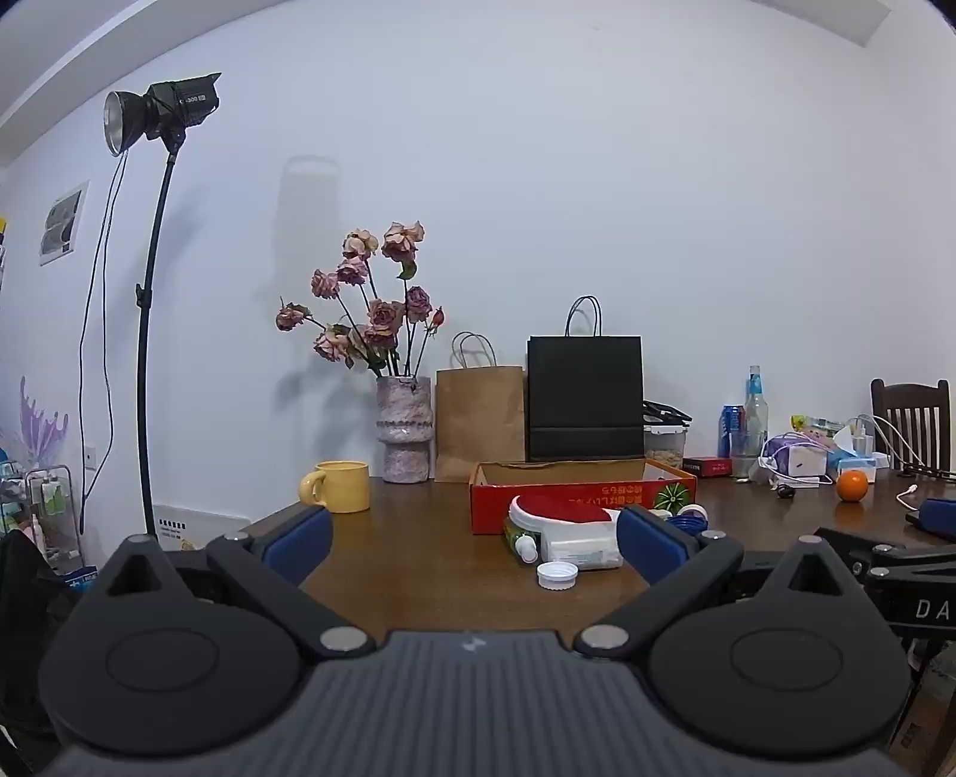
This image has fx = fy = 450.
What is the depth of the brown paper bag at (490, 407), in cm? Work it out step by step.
Physical span ≈ 20.7 cm
Edge pixels: (435, 407), (523, 407)
Apparent span = 523 - 435 = 88 px
Depth = focal length · physical span / apparent span = 450 · 20.7 / 88 = 105.9 cm
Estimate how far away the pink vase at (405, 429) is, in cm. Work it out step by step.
Physical span ≈ 12.4 cm
Edge pixels: (377, 429), (432, 429)
Apparent span = 432 - 377 = 55 px
Depth = focal length · physical span / apparent span = 450 · 12.4 / 55 = 101.5 cm
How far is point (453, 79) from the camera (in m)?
1.082
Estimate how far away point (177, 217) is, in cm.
116.7
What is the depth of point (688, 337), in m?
1.020
